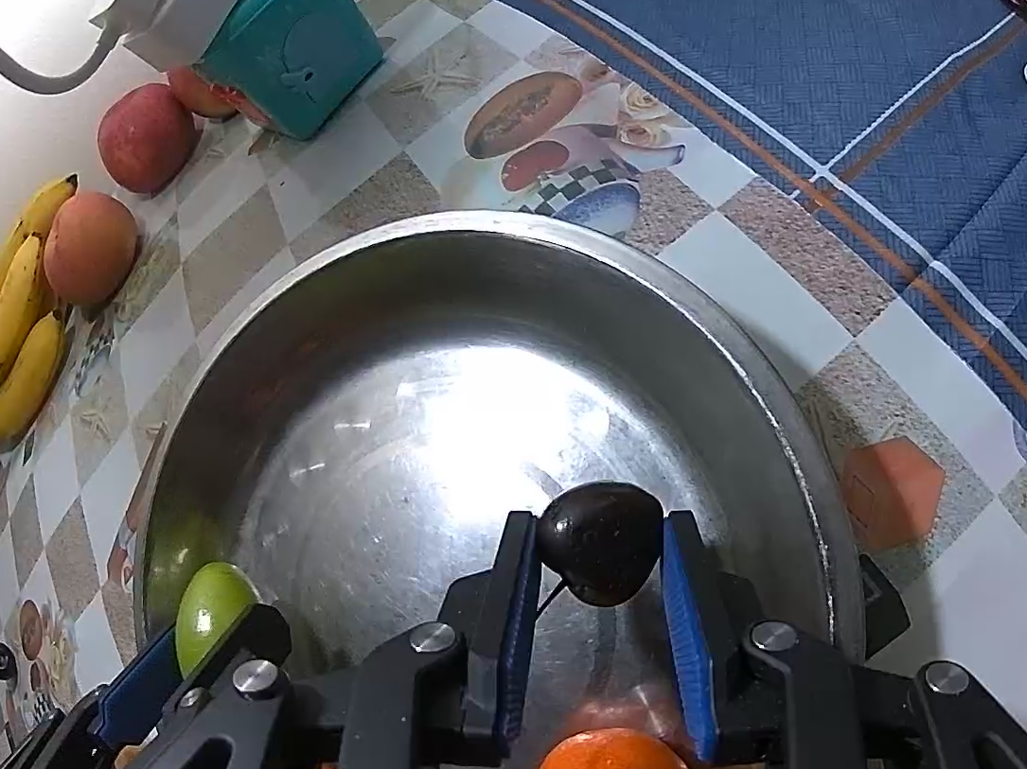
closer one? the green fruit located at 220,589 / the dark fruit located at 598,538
The dark fruit.
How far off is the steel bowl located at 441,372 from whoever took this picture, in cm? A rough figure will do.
About 19 centimetres.
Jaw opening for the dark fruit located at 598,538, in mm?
About 25 millimetres.
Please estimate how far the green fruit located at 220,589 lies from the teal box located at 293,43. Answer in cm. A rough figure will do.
About 24 centimetres.
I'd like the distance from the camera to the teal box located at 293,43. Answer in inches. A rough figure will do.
About 8 inches.
